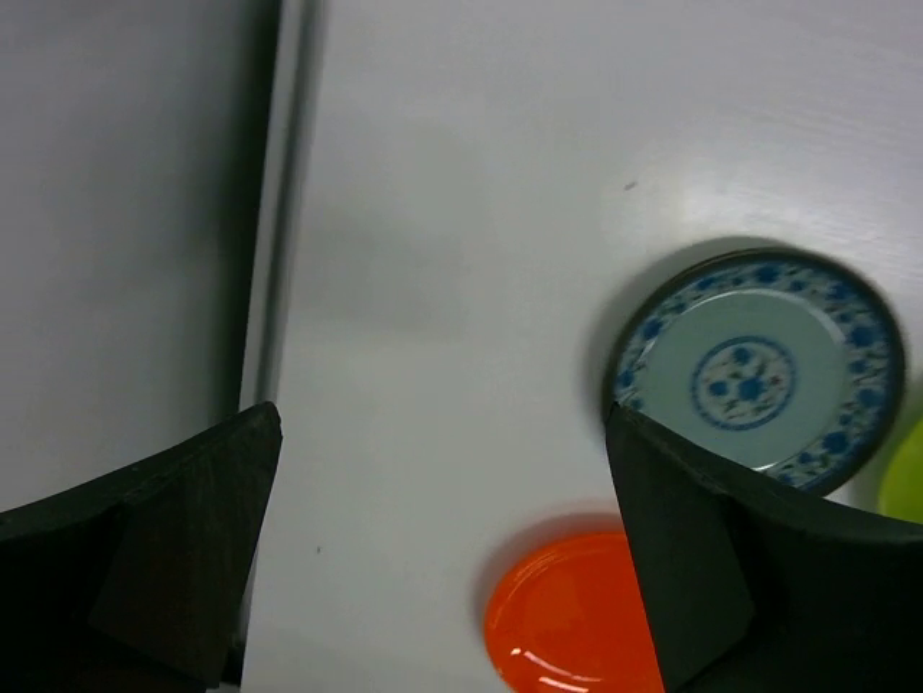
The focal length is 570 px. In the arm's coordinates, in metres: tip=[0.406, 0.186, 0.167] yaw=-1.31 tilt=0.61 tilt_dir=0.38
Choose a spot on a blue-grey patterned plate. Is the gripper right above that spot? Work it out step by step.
Blue-grey patterned plate: pixel (765, 354)
Where the gripper would land: (477, 304)
Offset right in the picture ≈ 0.150 m
Offset up in the picture ≈ -0.024 m
Picture right, in the arm's axes = (cos(yaw), sin(yaw)) = (cos(-1.31), sin(-1.31)) = (0.258, -0.966)
Picture up, in the arm's axes = (-sin(yaw), cos(yaw)) = (0.966, 0.258)
Move = offset right · picture right + offset up · picture up = 0.150 · (0.258, -0.966) + (-0.024) · (0.966, 0.258) = (0.016, -0.151) m
New position = tip + move = (0.406, 0.186) + (0.016, -0.151) = (0.422, 0.035) m
Length of the move = √(0.016² + (-0.151)²) = 0.152 m
Lined up (within 0.02 m)? 0.152 ≥ 0.02, so no
